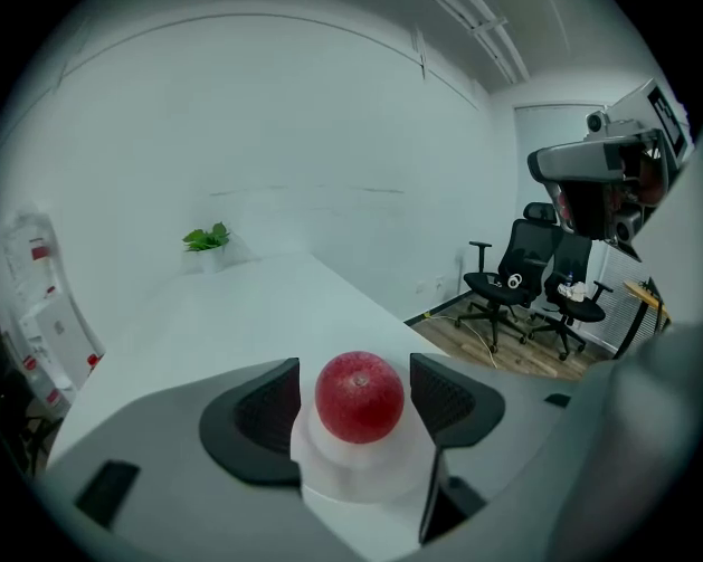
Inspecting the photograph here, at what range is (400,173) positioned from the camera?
884mm

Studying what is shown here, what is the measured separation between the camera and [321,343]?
0.25 meters

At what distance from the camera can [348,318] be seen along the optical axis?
30.5 centimetres

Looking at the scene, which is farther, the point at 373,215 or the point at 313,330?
the point at 373,215

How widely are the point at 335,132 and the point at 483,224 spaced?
1778 millimetres

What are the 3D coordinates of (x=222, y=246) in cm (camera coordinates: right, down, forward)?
(-51.2, -13.5, 56.9)

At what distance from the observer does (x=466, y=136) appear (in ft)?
3.42

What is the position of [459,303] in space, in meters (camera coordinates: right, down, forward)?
(1.225, 0.260, 1.714)

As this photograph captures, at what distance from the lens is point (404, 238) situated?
3.465ft

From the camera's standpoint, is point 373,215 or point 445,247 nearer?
point 373,215

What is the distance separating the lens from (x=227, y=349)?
0.715 feet

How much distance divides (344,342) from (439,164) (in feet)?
4.50

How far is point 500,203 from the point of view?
1.66 metres

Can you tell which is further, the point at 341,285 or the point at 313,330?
the point at 341,285

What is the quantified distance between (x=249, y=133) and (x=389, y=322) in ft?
2.83

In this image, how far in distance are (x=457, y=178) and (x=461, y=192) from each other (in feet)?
0.43

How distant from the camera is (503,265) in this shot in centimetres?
126.9
